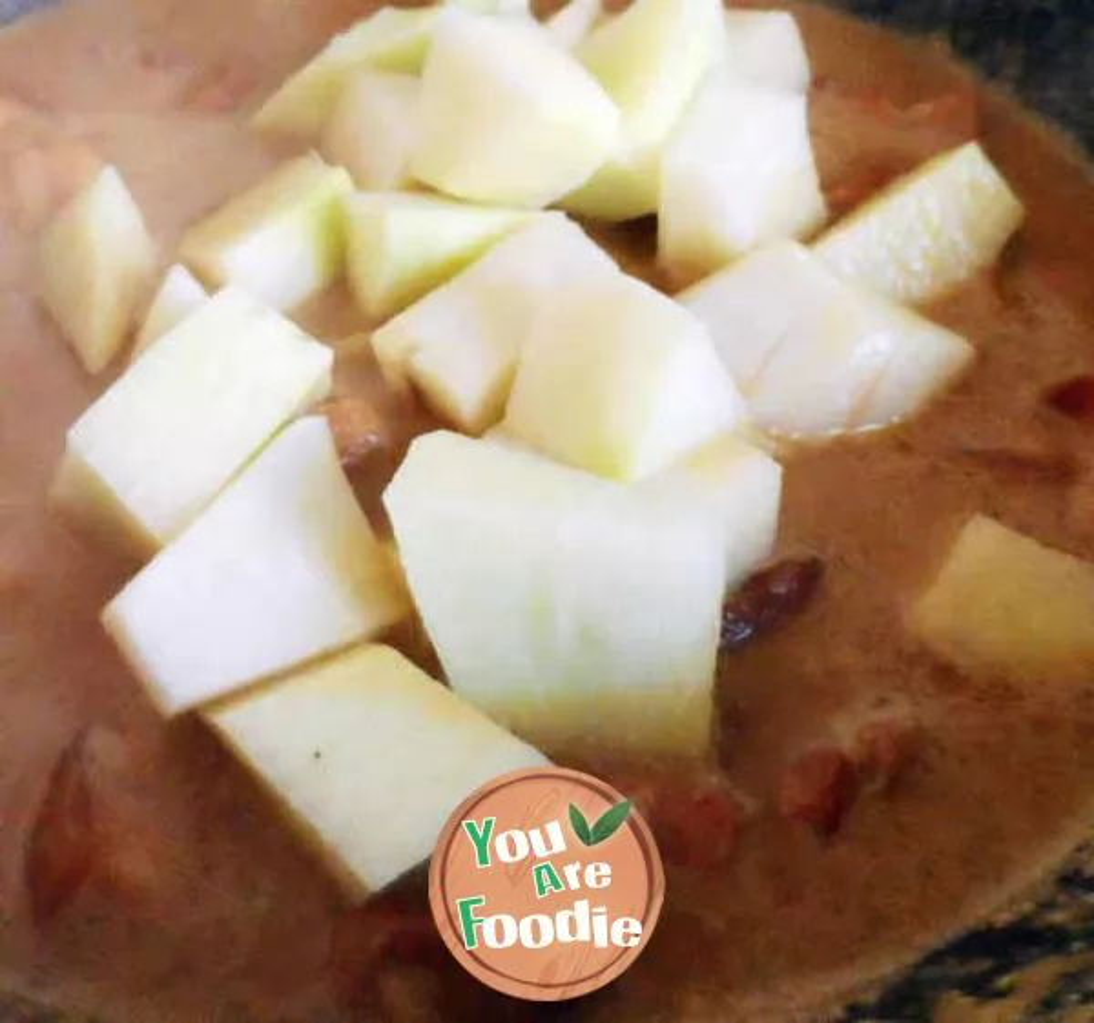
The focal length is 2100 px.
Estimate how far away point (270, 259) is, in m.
0.310
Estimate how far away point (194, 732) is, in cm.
26.4
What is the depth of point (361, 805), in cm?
24.6
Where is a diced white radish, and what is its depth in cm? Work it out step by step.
Pixel: (363, 752)
Edges: (210, 723), (546, 763)
Span in pixels = sqrt((546 - 210)^2 + (763 - 723)^2) = 338 px
Actual span: about 4.0 cm
Depth = focal length * actual span / span in pixels = 2100 * 4.0 / 338 = 24.9 cm
